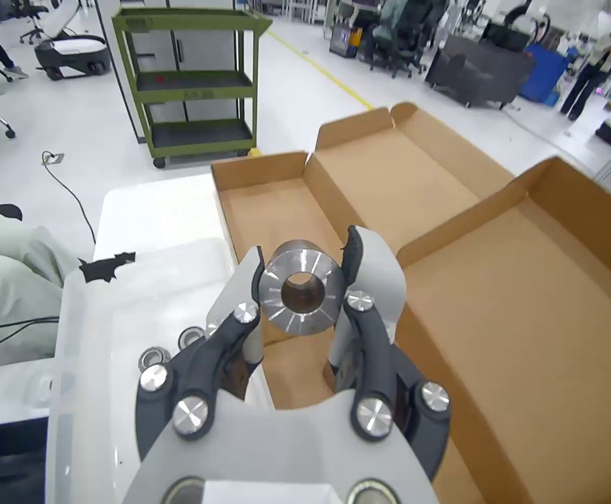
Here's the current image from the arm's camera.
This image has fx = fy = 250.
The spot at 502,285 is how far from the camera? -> The spot at 502,285 sits about 285 mm away.
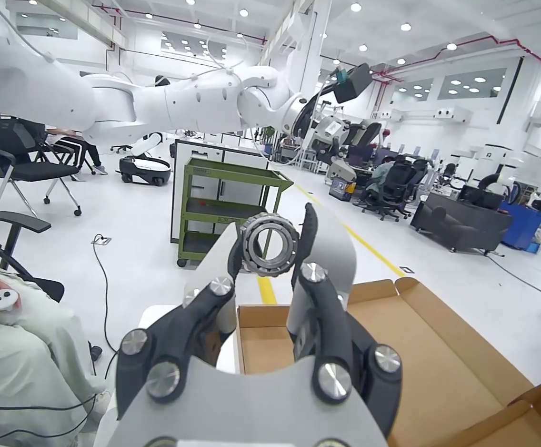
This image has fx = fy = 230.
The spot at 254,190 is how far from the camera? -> The spot at 254,190 sits about 1829 mm away.
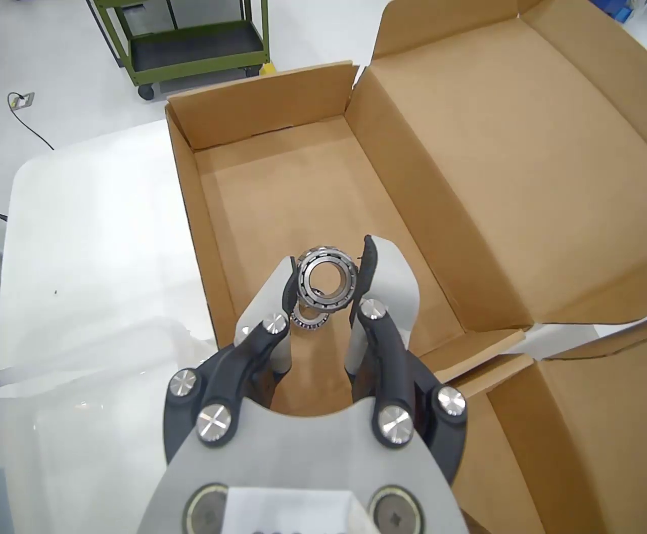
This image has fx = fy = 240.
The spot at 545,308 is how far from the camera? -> The spot at 545,308 sits about 167 mm away.
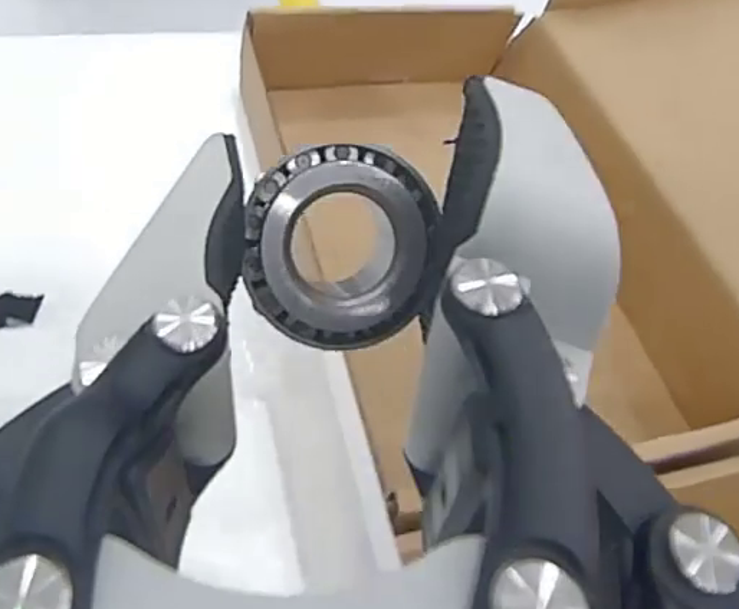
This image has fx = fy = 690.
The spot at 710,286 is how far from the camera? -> The spot at 710,286 sits about 386 mm away.
